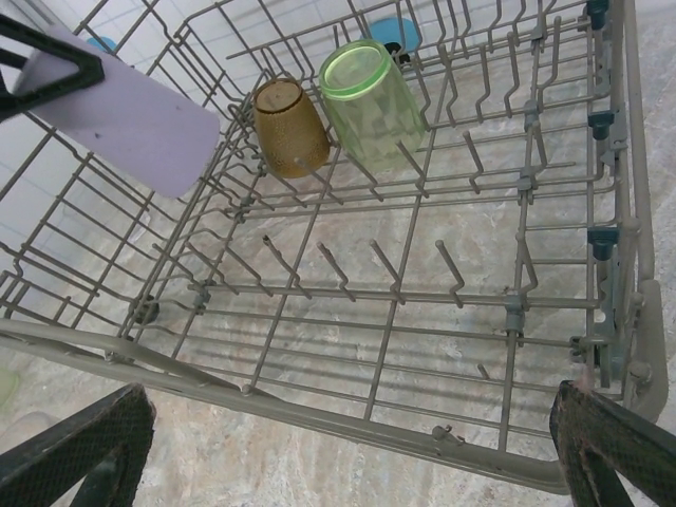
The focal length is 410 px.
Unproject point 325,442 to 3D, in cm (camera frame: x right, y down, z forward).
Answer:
(-1.3, 14.6, 32.1)

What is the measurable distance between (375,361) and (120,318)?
1.219 ft

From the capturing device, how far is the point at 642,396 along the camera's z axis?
0.408 ft

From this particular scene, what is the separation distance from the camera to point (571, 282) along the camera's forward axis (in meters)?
0.301

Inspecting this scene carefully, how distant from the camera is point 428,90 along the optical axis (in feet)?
1.636

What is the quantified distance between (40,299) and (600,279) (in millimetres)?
775

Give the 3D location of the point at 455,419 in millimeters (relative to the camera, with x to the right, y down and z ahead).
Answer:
(78, 113, 281)

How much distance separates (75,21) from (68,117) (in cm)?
59.2

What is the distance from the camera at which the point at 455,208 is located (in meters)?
0.386

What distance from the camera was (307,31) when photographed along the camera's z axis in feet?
1.846

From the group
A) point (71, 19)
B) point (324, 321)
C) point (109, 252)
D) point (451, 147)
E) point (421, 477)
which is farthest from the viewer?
point (71, 19)

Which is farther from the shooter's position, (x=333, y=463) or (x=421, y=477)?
(x=333, y=463)

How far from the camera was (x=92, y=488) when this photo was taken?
3.18 inches

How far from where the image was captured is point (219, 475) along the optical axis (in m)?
0.345

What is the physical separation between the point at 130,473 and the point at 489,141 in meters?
0.407

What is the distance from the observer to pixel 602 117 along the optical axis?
9.03 inches

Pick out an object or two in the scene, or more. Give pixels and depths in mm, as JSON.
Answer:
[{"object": "lilac cup", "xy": [137, 121], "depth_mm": 305}]

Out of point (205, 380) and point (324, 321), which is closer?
point (205, 380)
